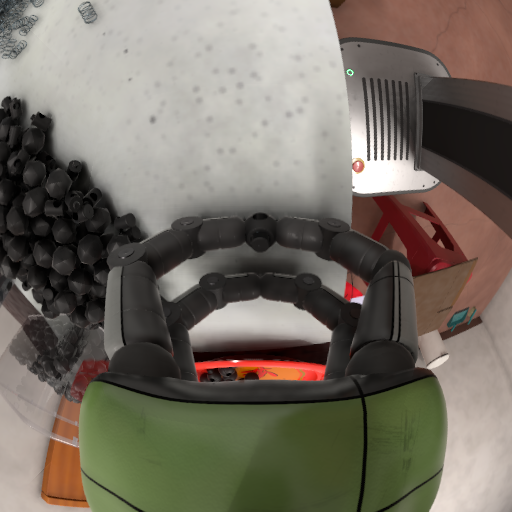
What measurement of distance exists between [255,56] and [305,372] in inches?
12.41

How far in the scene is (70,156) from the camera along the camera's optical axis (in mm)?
87

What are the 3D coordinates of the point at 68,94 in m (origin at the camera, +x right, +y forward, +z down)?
(-0.101, 0.063, -0.087)

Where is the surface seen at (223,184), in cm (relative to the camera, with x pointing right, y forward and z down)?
(-1.6, 10.5, -3.6)

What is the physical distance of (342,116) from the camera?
0.08 meters

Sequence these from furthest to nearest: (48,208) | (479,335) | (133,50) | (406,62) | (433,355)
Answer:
(479,335)
(433,355)
(406,62)
(48,208)
(133,50)

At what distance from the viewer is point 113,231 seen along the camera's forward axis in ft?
0.40

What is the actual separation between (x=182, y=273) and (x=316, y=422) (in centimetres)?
13.3

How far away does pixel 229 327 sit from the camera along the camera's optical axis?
18.5 centimetres

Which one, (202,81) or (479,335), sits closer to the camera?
(202,81)

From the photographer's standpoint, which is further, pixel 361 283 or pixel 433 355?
pixel 433 355

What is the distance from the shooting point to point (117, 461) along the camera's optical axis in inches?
0.73

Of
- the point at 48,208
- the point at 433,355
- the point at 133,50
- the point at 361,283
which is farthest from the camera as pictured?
the point at 433,355

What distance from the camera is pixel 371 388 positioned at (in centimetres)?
3.1

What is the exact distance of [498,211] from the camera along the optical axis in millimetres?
229

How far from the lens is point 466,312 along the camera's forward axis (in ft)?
4.86

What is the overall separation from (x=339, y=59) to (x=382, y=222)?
0.79 metres

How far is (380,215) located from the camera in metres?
0.88

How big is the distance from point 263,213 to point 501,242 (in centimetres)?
209.9

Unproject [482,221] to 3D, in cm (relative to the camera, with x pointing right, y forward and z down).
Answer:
(144.2, 84.6, -22.0)

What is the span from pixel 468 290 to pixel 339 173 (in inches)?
86.63

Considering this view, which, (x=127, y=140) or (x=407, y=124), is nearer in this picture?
(x=127, y=140)

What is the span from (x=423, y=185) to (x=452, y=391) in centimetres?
215.8
